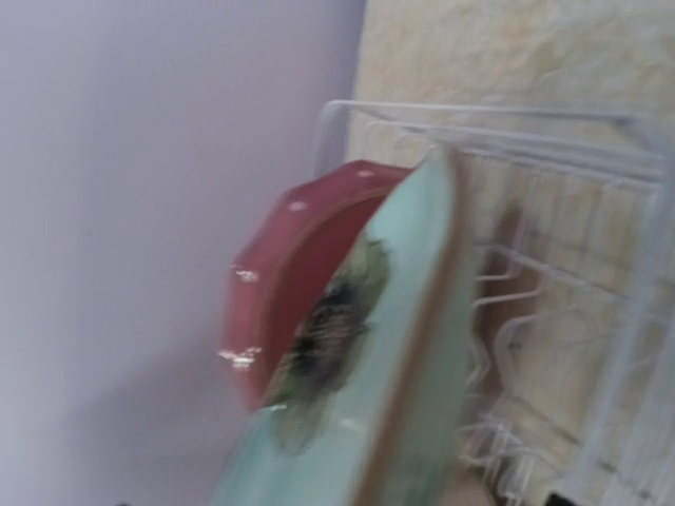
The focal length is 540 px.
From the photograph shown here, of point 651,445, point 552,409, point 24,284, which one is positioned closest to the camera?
point 651,445

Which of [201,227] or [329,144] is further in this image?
[329,144]

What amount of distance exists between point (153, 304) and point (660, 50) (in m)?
0.58

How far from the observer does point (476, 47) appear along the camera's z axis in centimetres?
42.9

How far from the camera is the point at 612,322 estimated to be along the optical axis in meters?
0.29

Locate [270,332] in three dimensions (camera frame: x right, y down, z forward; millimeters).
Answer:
(-34, 43, 291)

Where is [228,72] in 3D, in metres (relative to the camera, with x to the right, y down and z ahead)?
(-0.127, -0.222, 0.635)

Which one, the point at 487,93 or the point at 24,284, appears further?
the point at 24,284

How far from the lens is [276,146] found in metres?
0.67

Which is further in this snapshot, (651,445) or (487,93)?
(487,93)

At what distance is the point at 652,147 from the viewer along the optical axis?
27.0cm

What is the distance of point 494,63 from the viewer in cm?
40.8

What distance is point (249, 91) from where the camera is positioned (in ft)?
2.13

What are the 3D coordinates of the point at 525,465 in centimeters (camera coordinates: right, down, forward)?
(13.1, 14.3, 33.7)

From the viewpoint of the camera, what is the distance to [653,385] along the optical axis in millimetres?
257

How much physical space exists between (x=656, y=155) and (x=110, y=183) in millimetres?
550

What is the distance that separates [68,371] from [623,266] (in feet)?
1.98

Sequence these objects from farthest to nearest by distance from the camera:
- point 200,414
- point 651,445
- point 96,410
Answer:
point 200,414 → point 96,410 → point 651,445

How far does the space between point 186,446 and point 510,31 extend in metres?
0.62

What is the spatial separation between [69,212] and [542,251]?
507 mm

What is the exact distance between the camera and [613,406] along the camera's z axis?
28.0 cm

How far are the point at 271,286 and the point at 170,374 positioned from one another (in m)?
0.43

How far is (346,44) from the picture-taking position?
2.260 ft
